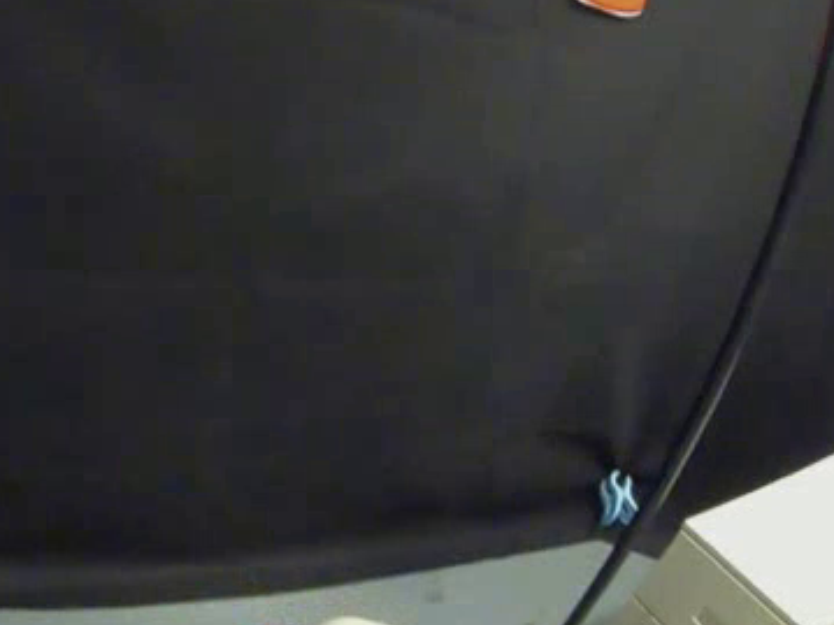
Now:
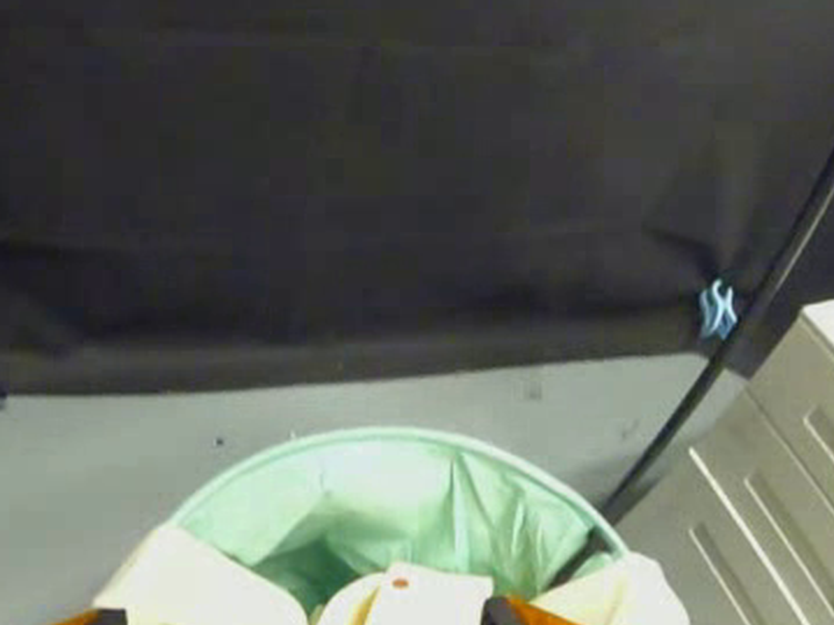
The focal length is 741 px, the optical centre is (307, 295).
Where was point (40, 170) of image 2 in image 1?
out of view
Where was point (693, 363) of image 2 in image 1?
[597, 549]
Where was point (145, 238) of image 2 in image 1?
[39, 459]
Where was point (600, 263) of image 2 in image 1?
[497, 464]
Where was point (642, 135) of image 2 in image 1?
[531, 342]
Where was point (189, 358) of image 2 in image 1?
[88, 572]
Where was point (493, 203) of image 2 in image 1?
[384, 418]
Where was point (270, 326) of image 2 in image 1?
[168, 541]
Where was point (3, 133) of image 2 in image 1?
out of view
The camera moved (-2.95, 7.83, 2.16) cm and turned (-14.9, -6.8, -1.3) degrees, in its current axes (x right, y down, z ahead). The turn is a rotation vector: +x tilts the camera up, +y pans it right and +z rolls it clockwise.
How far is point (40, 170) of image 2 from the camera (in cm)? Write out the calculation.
Same point in image 1: out of view, so can't triangulate
Depth by eye ≈ 87.3 cm
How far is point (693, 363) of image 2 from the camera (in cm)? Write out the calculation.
Same point in image 1: (597, 549)
Lens distortion: too large to triangulate
Depth by eye ≈ 139.1 cm
